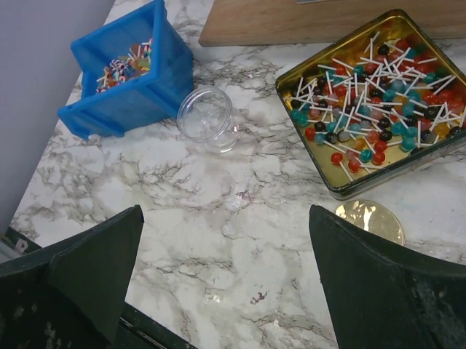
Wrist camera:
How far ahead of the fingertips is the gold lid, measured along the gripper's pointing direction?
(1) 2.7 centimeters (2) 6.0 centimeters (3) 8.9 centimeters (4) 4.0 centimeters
3

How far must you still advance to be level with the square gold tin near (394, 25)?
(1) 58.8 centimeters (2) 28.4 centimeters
2

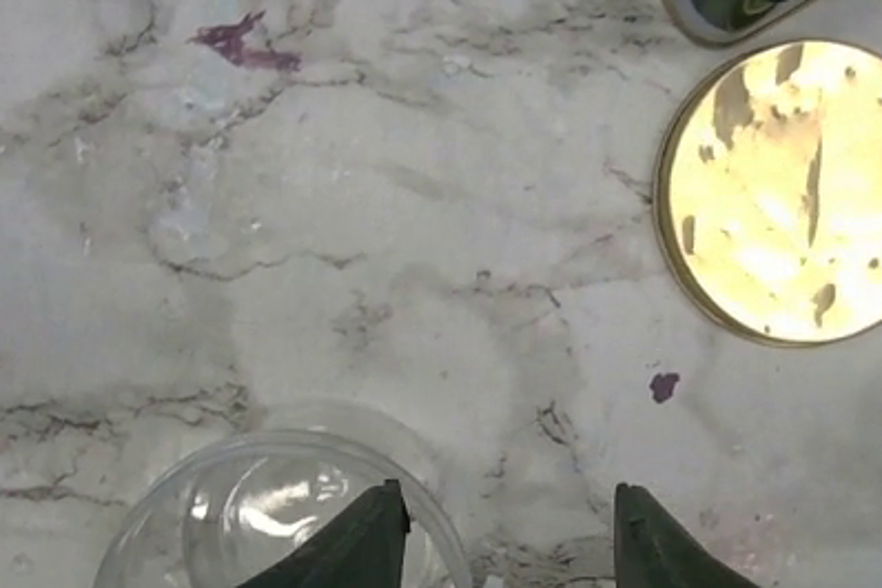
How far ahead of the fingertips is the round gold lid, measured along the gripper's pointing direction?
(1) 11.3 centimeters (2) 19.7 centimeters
1

